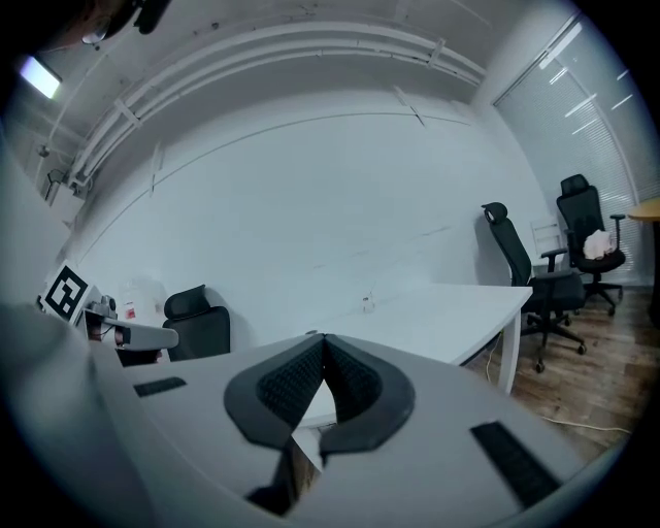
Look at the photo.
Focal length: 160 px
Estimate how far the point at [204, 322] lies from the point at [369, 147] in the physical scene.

Approximately 1582 mm.

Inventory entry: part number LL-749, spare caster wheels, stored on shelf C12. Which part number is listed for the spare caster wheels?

LL-749

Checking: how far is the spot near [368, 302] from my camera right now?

I'd say 762 mm.

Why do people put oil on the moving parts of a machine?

Oil reduces friction so the parts move smoothly and wear out more slowly.

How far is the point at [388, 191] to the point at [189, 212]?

1407 mm

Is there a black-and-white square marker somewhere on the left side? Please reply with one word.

Yes

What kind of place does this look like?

An office-like room with white walls

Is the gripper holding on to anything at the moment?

No, the gripper's jaws are not holding anything.

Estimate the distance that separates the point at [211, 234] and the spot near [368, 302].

The distance is about 1044 mm.

